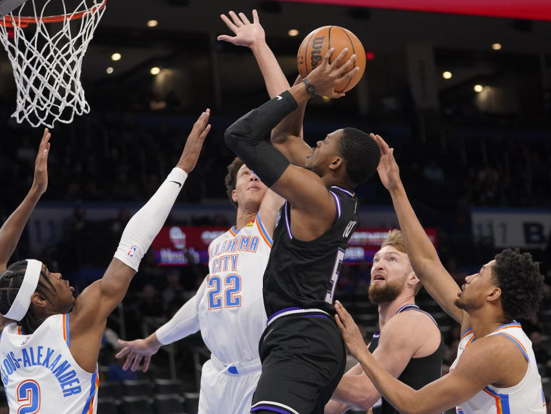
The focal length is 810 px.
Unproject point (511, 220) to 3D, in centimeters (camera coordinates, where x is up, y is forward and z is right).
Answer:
(-34, 1987, 578)

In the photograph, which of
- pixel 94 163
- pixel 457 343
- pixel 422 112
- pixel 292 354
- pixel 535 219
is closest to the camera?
pixel 292 354

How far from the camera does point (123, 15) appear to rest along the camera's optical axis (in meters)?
20.3

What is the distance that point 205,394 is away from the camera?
4807 millimetres

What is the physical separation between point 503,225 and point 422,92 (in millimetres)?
6365

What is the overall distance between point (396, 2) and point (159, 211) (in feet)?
15.2

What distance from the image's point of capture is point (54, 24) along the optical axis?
643cm

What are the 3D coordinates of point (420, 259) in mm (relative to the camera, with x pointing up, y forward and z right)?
(-292, 4504, 802)

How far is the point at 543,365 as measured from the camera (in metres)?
14.0

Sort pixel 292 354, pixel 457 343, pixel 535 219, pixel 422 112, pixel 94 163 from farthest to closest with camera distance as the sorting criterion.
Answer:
pixel 422 112 → pixel 535 219 → pixel 94 163 → pixel 457 343 → pixel 292 354

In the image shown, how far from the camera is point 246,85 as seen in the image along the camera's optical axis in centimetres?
2539

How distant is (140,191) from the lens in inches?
656

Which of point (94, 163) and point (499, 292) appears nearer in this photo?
point (499, 292)

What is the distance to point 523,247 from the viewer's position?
64.5 ft

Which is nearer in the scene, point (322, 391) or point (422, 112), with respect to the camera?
point (322, 391)

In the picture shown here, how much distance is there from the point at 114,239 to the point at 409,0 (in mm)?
7409

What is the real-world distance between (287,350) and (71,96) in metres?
11.5

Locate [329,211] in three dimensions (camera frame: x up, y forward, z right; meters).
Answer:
(-0.02, 3.71, 0.25)

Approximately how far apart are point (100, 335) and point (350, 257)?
13392 mm

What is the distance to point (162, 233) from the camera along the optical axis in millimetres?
15001

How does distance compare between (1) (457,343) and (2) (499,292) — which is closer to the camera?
(2) (499,292)

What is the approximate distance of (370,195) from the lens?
2046cm

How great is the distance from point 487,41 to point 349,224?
71.1ft
